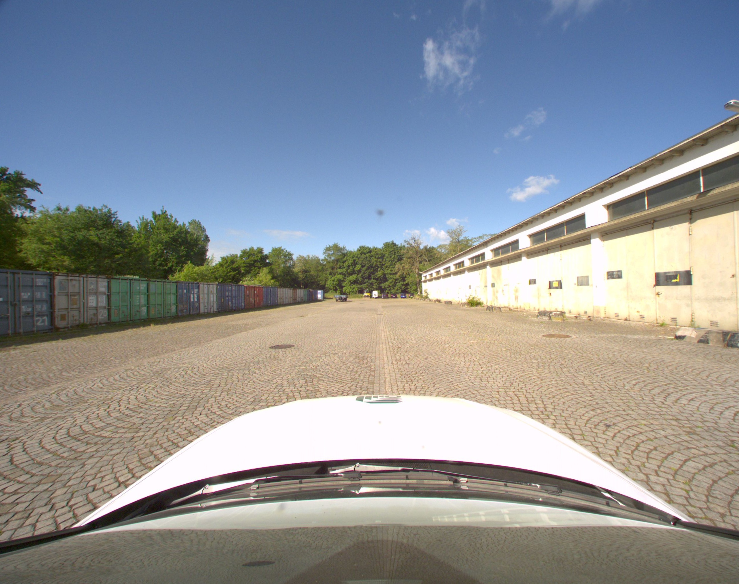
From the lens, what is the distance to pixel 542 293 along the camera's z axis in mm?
16480

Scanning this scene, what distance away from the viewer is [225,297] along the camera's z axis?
25.5 m

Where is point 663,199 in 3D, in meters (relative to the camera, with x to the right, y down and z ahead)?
(9.90, -3.08, 9.48)

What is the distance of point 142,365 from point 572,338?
36.5 feet

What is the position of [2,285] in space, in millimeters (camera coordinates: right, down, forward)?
(-13724, -168, 10195)

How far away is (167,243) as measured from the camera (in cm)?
4309

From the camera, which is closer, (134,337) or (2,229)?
(134,337)

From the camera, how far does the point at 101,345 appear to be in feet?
30.3

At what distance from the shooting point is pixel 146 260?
36354 millimetres

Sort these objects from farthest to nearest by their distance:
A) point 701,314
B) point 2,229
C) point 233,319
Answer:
point 2,229, point 233,319, point 701,314

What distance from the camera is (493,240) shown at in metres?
22.8

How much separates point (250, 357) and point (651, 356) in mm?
8743

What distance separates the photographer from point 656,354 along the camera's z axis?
557cm

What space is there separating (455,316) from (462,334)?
646 centimetres

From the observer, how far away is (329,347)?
801cm

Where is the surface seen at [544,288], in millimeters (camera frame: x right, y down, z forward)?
(9980, -92, 16195)

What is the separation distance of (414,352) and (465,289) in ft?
85.0

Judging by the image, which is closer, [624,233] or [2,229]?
[624,233]

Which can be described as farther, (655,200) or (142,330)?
(142,330)

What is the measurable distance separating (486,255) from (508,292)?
4865 mm

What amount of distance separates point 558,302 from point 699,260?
22.4 ft

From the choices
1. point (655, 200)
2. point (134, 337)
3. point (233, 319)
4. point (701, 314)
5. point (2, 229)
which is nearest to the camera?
point (701, 314)

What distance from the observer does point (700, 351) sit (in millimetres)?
5693
